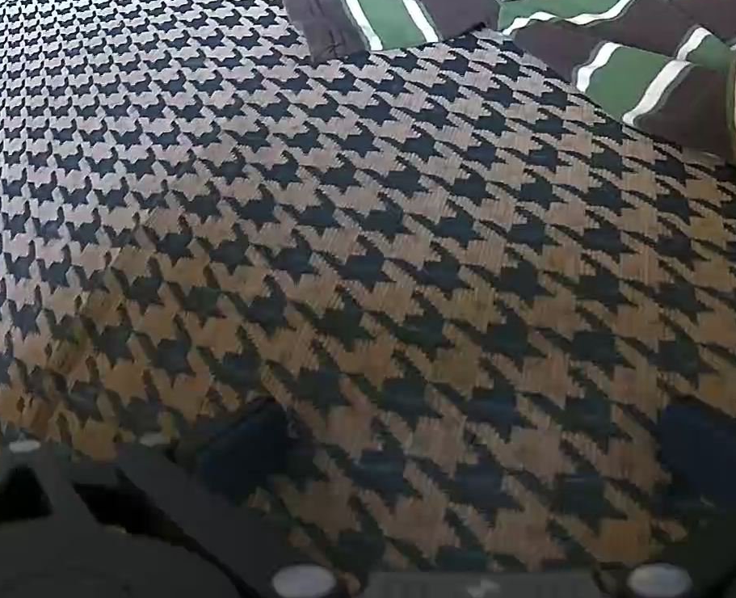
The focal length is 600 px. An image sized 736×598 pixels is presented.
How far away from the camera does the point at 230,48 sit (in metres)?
0.31

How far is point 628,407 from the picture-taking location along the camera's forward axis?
144 millimetres

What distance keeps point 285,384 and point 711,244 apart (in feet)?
0.47

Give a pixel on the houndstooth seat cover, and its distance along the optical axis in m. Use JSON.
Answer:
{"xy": [307, 232], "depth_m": 0.207}

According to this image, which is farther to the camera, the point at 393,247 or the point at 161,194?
the point at 161,194

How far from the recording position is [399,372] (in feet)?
0.54

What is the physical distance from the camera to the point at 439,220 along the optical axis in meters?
0.20

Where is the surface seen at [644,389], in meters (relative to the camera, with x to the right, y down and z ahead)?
(0.072, 0.025, 0.147)

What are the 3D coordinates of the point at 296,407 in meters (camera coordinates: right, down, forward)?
(-0.020, 0.029, 0.162)

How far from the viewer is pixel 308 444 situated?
155mm

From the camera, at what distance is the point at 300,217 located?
0.698 ft

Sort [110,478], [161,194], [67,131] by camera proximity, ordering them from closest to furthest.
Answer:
1. [110,478]
2. [161,194]
3. [67,131]

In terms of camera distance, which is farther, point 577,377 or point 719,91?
point 719,91

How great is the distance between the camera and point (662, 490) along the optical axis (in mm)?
128

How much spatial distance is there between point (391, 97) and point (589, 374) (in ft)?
0.52

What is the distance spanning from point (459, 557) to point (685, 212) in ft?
0.46

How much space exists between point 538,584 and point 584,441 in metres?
0.09

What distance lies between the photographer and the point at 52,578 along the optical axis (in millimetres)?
61
